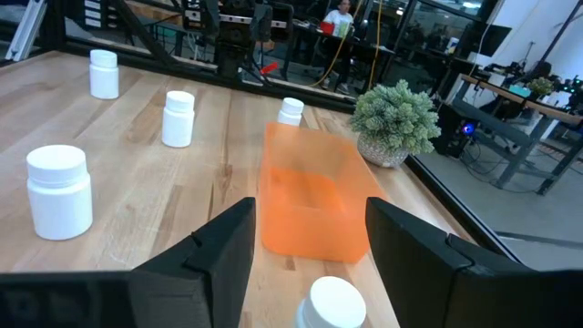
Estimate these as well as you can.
> Work out how far the bottle at (59, 178) is from the camera's viewpoint. Report lengths in cm. Roughly is fine.
Roughly 22 centimetres from the viewpoint.
> Guess the length of the bottle at (59, 178). Report lengths in cm. Roughly is fine.
Somewhere around 8 centimetres.
